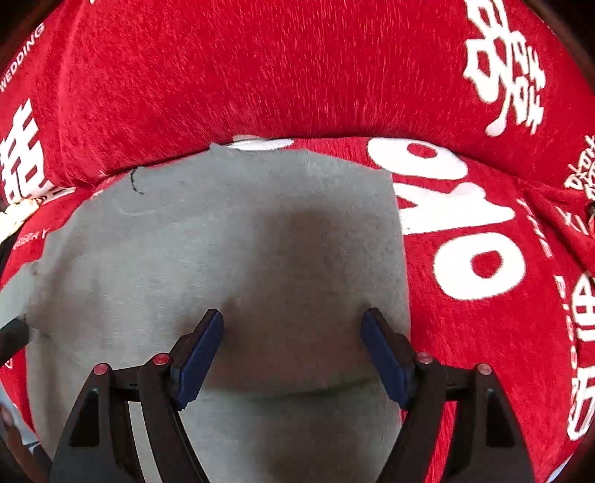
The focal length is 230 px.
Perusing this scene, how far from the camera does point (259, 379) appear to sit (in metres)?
0.11

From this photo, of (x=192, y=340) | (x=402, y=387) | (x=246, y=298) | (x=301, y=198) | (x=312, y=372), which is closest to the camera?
(x=402, y=387)

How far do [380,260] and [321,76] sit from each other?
0.16 meters

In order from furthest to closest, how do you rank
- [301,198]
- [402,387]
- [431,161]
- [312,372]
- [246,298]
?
[431,161] → [301,198] → [246,298] → [312,372] → [402,387]

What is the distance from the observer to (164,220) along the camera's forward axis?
183 millimetres

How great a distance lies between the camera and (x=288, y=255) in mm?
147

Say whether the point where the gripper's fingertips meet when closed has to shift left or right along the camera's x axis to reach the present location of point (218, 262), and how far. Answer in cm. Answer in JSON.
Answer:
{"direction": "left", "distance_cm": 5.2}

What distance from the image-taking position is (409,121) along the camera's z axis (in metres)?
0.19

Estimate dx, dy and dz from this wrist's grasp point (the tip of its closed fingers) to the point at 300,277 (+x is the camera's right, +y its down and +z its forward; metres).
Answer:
(0.004, -0.022, 0.009)

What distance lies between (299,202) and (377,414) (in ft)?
0.49

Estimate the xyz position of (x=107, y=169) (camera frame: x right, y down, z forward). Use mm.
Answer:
(-280, -127, 243)

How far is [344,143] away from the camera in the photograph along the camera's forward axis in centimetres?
21.4

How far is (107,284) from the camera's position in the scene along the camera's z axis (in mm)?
152

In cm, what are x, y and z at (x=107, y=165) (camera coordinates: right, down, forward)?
(-27.2, -12.9, 23.5)

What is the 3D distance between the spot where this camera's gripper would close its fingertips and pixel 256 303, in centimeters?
2.4

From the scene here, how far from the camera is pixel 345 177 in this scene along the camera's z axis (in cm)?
17.9

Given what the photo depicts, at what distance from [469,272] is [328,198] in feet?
0.41

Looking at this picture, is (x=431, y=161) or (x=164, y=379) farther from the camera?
(x=431, y=161)

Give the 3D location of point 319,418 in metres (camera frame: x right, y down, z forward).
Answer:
(0.014, 0.085, 0.095)

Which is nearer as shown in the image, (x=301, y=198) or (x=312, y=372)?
(x=312, y=372)

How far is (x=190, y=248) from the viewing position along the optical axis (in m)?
0.16

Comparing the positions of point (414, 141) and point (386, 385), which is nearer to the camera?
point (386, 385)

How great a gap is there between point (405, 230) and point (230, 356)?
5.92 inches

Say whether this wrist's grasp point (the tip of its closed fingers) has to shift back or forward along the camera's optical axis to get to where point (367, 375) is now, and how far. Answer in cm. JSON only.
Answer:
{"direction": "back", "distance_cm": 2.7}

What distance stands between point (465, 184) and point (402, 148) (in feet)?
0.27

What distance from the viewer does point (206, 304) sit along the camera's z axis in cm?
13.5

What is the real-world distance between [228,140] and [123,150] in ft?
0.49
